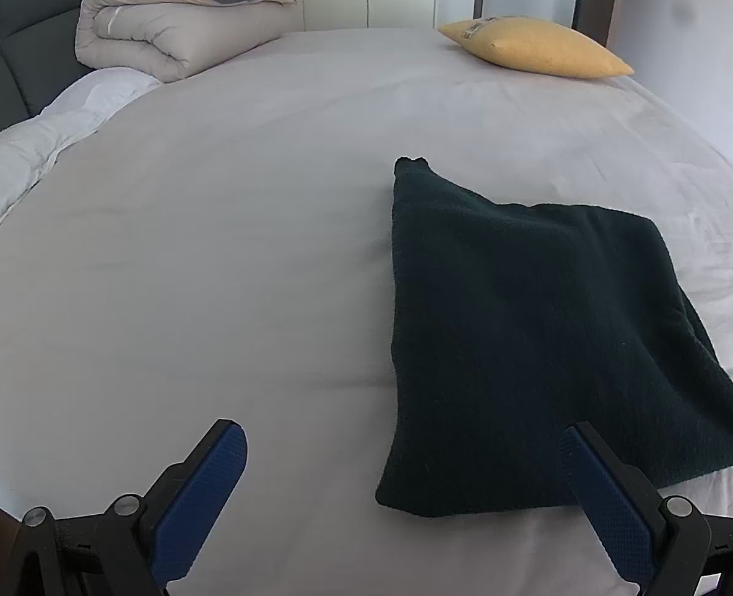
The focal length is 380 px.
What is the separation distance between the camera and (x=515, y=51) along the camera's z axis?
82.1cm

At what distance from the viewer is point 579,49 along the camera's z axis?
0.811 meters

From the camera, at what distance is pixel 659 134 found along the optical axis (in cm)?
63.5

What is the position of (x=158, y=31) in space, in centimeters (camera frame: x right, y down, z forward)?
(-67.3, -83.5, 86.1)

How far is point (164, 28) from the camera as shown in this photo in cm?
85.9

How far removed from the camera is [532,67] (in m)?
0.855

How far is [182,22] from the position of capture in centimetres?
86.1

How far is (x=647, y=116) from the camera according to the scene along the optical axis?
0.713m

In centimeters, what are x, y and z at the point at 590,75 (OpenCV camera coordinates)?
(63.5, -66.8, 85.6)

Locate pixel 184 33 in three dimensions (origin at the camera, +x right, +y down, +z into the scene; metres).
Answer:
(-0.578, -0.809, 0.881)

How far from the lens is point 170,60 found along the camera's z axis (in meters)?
0.937

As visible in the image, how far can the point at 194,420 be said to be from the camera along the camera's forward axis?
0.248 meters
